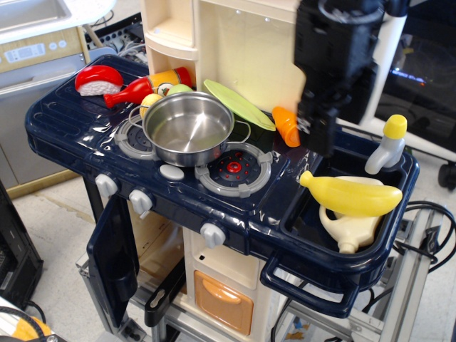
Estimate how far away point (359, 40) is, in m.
0.298
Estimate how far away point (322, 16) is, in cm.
29.4
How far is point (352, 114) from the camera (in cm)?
38.0
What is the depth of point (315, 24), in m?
0.300
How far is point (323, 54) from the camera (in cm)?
31.1
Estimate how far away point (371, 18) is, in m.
0.279
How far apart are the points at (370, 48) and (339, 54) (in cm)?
4.9
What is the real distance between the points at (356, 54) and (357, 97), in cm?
6.7
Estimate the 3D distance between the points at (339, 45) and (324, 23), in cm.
1.8
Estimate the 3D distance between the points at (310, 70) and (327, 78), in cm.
1.5
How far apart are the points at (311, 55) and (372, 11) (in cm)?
5.2
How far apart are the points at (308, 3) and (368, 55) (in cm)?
8.0
